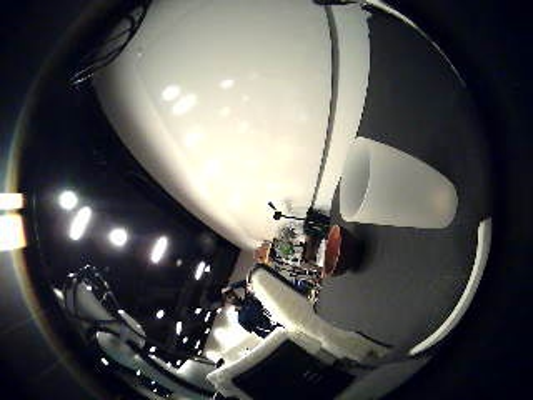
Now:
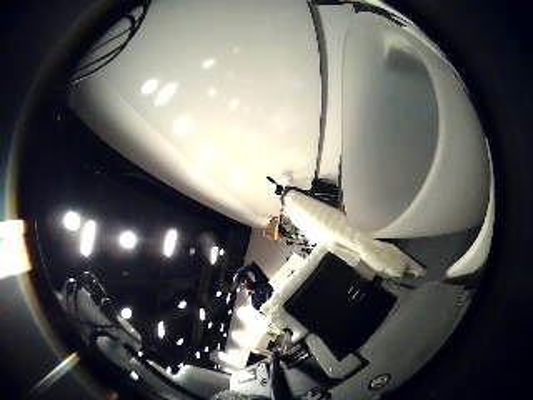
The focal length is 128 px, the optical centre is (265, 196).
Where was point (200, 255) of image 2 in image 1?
[187, 267]
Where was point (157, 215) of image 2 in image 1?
[150, 220]
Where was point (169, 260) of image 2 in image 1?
[154, 266]
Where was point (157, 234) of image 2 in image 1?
[148, 237]
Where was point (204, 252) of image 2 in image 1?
[190, 265]
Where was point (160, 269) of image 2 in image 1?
[145, 273]
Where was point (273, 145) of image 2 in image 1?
[279, 176]
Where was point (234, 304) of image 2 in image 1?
[212, 323]
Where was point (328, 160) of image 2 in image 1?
[324, 194]
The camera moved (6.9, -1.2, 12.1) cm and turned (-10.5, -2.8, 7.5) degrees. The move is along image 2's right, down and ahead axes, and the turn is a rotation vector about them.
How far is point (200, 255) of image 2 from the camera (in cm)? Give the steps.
Same point in image 1: (187, 267)
Lens distortion: too large to triangulate
Depth ~ 414.8 cm
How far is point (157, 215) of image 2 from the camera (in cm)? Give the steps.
Same point in image 1: (150, 220)
Lens distortion: too large to triangulate
Depth ~ 287.1 cm
